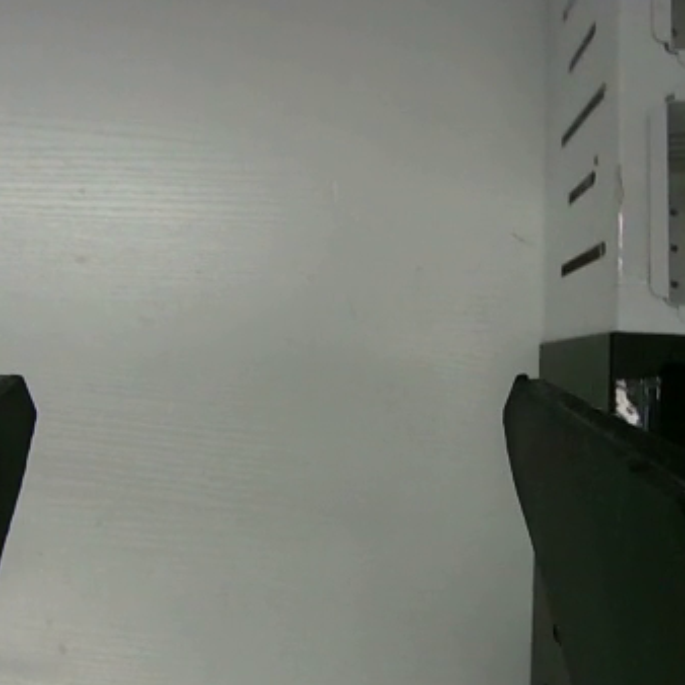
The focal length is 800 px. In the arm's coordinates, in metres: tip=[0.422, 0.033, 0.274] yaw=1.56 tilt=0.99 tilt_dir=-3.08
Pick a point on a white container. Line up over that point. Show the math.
White container: at (588, 84)
Spot straight below the gripper: (330, 391)
Gap right in the picture: about 0.113 m
Gap up in the picture: about 0.126 m
Picture right, in the arm's axes = (cos(yaw), sin(yaw)) = (cos(1.56), sin(1.56)) = (0.011, 1.000)
Picture up, in the arm's axes = (-sin(yaw), cos(yaw)) = (-1.000, 0.011)
Move = gap right * picture right + gap up * picture up = 0.113 * (0.011, 1.000) + 0.126 * (-1.000, 0.011) = (-0.125, 0.114) m
New position = tip + move = (0.422, 0.033) + (-0.125, 0.114) = (0.297, 0.147) m
Length of the move = sqrt((-0.125)^2 + 0.114^2) = 0.169 m
Lined up already (within 0.02 m)? 0.169 >= 0.02, so no
